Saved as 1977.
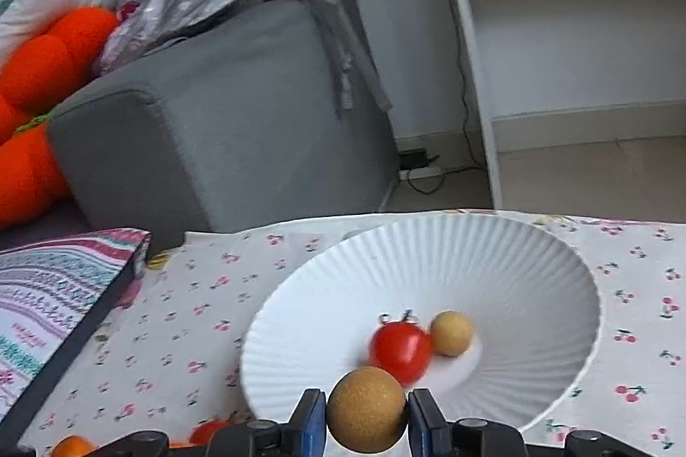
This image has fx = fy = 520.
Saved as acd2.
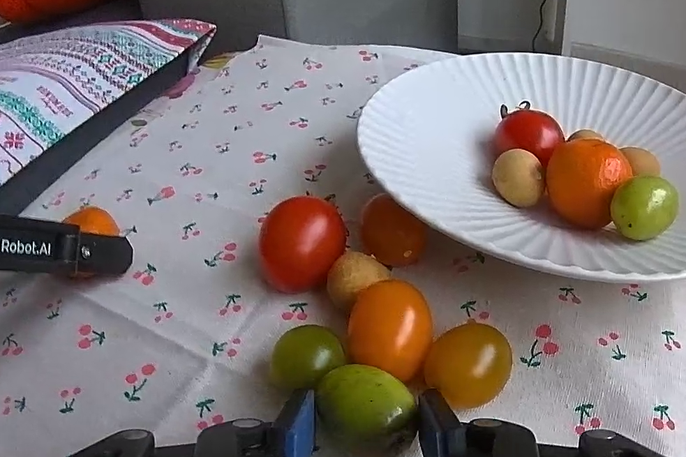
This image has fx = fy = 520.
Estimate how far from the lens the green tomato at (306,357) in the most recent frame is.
About 7.0 inches.
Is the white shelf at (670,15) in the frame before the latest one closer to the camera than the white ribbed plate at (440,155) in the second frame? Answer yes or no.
No.
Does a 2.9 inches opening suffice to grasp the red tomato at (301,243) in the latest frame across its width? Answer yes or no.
Yes.
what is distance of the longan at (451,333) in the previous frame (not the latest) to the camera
About 11.9 inches.
